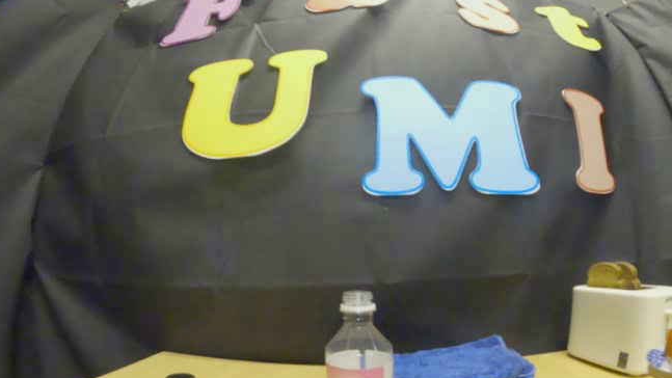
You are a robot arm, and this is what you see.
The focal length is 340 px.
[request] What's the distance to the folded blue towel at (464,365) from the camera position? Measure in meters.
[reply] About 0.476 meters.
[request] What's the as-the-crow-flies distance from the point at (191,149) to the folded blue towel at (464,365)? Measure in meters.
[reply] About 0.784 meters.
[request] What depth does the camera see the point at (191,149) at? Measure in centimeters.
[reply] About 74.0 centimeters.
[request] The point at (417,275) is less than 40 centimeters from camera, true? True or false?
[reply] False.
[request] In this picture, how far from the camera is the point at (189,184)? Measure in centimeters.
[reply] About 71.8 centimeters.
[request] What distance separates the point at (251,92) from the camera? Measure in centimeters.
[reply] About 78.6 centimeters.
